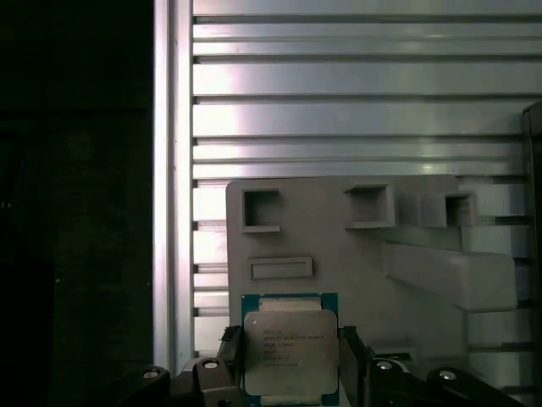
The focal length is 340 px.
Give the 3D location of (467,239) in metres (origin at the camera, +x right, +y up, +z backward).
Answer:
(0.188, -0.030, -0.317)

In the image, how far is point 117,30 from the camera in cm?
117.1

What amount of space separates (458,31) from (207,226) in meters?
0.310

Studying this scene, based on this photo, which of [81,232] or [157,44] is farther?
[81,232]

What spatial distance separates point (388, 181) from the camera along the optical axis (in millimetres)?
272

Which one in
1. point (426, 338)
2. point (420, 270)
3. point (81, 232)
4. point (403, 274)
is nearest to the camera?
point (420, 270)

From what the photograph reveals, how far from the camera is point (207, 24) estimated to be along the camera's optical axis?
325 millimetres

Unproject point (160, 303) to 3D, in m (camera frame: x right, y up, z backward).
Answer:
(-0.101, -0.088, -0.310)

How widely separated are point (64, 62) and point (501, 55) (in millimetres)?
1321

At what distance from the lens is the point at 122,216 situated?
1145mm

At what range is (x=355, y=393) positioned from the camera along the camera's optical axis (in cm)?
11.7

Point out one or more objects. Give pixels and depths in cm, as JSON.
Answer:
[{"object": "grey fixture tray", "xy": [339, 255], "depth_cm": 30.7}, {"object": "cpu", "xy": [290, 351], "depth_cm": 15.0}]

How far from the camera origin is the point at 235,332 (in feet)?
0.478

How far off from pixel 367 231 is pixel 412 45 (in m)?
0.188

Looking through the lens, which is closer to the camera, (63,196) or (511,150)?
(511,150)

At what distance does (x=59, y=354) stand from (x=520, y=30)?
1.411m

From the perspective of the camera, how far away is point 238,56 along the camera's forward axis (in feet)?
1.064

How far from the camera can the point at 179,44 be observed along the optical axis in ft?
1.055
